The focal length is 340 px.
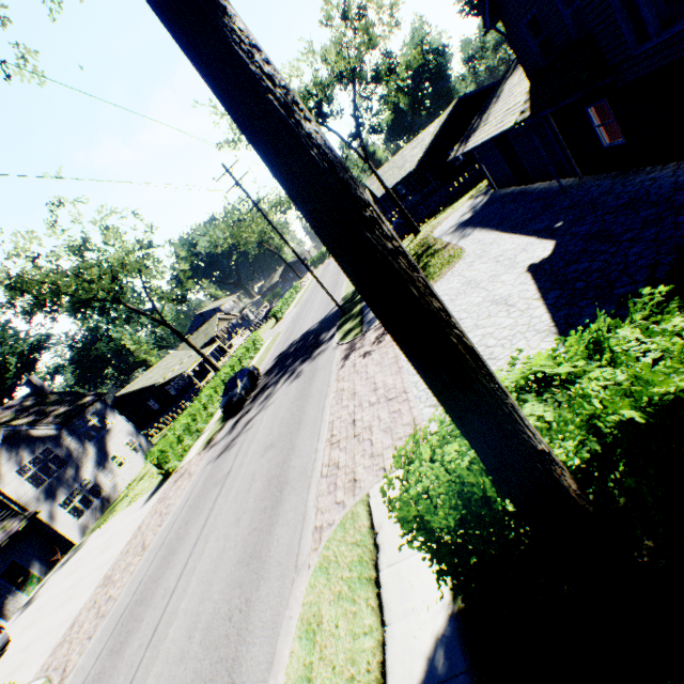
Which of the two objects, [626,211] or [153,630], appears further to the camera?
[626,211]

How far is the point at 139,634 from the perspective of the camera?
9344 millimetres

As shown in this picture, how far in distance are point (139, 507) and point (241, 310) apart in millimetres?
56687

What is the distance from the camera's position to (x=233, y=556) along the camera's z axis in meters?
9.30

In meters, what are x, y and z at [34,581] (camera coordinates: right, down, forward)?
(-19.19, 14.98, 21.36)

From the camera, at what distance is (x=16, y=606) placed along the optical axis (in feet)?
65.5

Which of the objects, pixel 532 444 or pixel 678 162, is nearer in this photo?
pixel 532 444

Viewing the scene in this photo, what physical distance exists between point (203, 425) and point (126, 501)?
7.01 metres

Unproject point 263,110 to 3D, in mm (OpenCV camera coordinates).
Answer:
(-510, -1502, 2221)

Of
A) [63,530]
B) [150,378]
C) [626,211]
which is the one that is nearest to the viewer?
[626,211]

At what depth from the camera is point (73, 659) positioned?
1070 cm

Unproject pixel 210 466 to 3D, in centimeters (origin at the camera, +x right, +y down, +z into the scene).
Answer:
(-658, 621, 1705)

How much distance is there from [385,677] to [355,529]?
8.31ft

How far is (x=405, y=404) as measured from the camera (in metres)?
9.54

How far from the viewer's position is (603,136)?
12023 mm

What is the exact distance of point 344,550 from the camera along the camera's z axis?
6.67 meters

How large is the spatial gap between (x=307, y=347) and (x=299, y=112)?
21.6 meters

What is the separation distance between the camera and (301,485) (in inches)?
384

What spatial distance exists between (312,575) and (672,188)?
42.9 ft

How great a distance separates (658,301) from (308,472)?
886 cm

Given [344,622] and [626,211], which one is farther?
[626,211]

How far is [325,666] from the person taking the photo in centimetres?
512

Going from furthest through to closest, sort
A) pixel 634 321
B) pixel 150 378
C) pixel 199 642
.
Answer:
1. pixel 150 378
2. pixel 199 642
3. pixel 634 321
